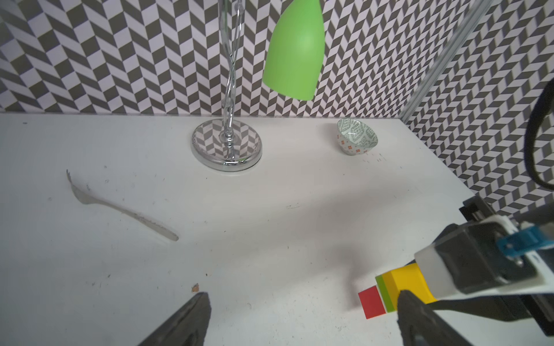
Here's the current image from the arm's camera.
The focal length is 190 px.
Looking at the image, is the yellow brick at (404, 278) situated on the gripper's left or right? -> right
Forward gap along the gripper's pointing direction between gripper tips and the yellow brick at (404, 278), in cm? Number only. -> 6.9
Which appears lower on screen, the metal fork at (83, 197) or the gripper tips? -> the gripper tips
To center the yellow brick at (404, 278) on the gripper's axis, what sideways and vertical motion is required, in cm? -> right: 11.1 and down: 7.6
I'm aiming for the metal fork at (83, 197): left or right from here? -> left
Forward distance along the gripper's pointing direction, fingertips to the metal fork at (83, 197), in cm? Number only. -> 18.0
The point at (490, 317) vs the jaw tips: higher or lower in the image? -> lower
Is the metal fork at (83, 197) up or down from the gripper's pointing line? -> down
